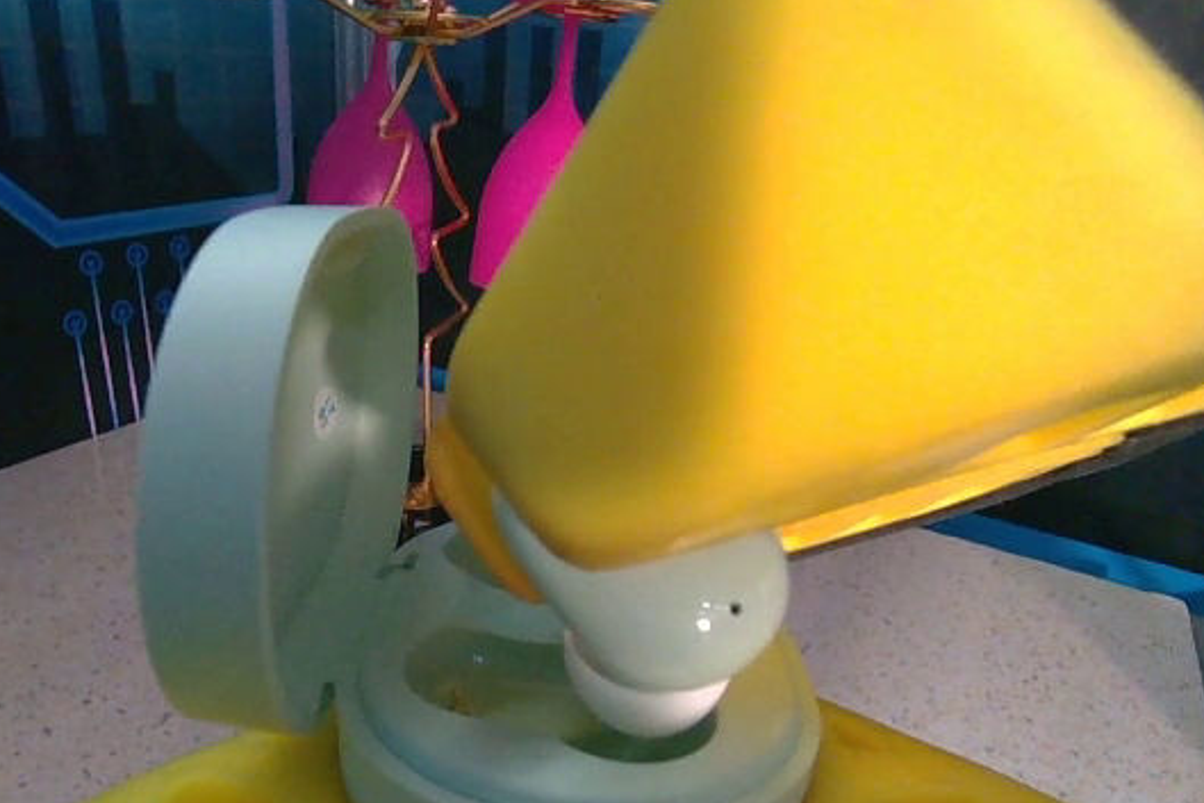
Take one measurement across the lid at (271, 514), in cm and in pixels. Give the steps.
Real size ≈ 3.8 cm
Opposite edges: (258, 726), (291, 209)
Size in pixels = √((291 - 258)² + (726 - 209)²) = 518 px
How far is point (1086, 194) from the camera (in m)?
0.037
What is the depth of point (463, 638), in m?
0.073
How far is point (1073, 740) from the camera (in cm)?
41.1
